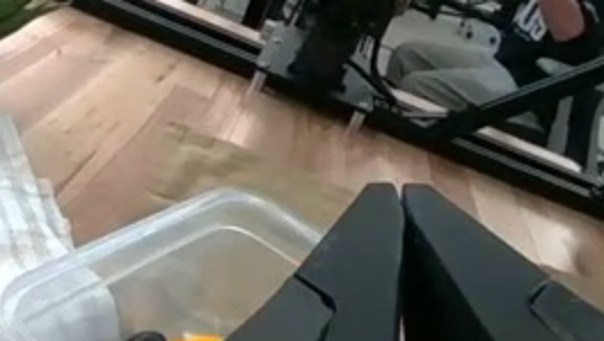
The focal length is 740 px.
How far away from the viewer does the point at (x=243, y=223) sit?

Roughly 37.6 cm

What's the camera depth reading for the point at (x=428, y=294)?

Roughly 8.5 cm

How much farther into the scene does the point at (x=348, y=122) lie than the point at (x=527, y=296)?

Roughly 69.0 cm

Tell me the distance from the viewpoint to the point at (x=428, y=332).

Roughly 8.6 cm

